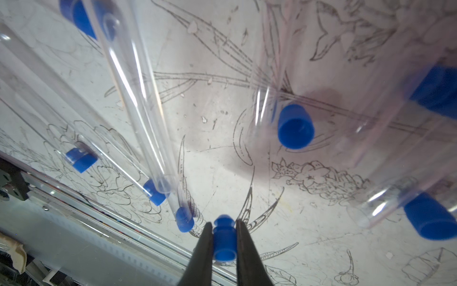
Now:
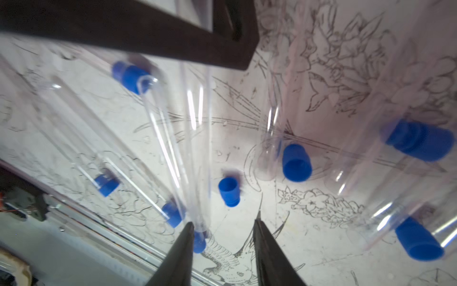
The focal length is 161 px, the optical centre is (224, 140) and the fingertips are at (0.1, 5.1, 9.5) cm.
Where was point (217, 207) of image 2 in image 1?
[205, 183]
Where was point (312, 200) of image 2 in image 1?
[311, 174]
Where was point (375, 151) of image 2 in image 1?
[392, 112]
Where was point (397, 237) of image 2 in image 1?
[405, 214]
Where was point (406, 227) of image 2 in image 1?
[417, 203]
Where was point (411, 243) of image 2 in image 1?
[423, 221]
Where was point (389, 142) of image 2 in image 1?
[414, 97]
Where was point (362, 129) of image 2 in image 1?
[380, 82]
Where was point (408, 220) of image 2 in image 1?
[420, 196]
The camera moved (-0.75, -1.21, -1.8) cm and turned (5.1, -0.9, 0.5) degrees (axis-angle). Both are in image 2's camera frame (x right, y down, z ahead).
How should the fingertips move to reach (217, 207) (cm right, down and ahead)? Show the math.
Same point in image 1: (205, 183)
Lens distortion: small
With the camera's turn undone = (205, 183) rotated by (-5.1, 0.9, -0.5) degrees = (208, 199)
Disparity in x = 208 - 217 = -9 px, too small to triangulate
Depth by eye ≈ 14.8 cm
Right of the camera ≈ -0.6 cm
Down from the camera ≈ 5.8 cm
Offset = (right, down, depth) - fingertips = (-0.6, 5.8, 14.8) - (0.1, 5.1, 9.5) = (-0.7, 0.7, 5.3) cm
If I closed now, would that point be between the fingertips? no
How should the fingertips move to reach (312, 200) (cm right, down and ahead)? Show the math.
Same point in image 1: (311, 174)
Lens distortion: small, but non-square pixels can throw off triangulation
Depth by eye ≈ 11.8 cm
Right of the camera ≈ 6.5 cm
Down from the camera ≈ 4.1 cm
Offset = (right, down, depth) - fingertips = (6.5, 4.1, 11.8) - (0.1, 5.1, 9.5) = (6.4, -1.0, 2.3) cm
If I closed now, would that point be between the fingertips? no
